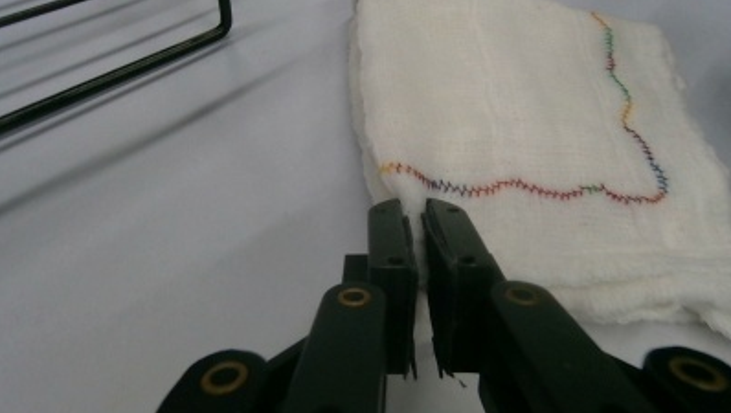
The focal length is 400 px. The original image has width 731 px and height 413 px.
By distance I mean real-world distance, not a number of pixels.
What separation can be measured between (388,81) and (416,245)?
0.176ft

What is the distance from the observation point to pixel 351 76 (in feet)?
0.488

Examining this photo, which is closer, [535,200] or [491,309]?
[491,309]

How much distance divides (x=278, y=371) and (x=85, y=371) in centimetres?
7.0

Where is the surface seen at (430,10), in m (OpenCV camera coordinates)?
(0.025, -0.075, 0.152)

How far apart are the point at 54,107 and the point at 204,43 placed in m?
0.054

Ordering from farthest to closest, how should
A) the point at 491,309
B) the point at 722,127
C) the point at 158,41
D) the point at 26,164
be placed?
the point at 722,127 > the point at 158,41 > the point at 26,164 > the point at 491,309

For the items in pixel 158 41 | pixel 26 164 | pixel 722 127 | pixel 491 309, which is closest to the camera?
pixel 491 309

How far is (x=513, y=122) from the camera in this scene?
0.425 ft

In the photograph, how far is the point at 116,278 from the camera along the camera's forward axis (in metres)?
0.110

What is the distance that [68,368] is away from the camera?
99 mm

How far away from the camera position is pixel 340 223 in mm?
128

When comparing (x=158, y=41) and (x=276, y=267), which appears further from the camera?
(x=158, y=41)

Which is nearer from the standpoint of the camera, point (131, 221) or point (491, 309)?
point (491, 309)

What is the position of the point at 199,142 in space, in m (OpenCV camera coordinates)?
(-0.055, -0.021, 0.132)

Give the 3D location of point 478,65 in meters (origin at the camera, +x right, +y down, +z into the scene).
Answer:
(0.041, -0.052, 0.145)

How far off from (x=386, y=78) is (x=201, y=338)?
9.1cm

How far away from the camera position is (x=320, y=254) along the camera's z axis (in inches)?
4.82

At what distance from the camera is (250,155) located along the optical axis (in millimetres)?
134

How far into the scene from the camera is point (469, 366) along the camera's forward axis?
77 millimetres

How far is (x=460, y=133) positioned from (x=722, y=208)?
0.315 feet

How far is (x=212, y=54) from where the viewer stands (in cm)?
15.0

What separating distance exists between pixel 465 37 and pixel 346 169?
0.068 m
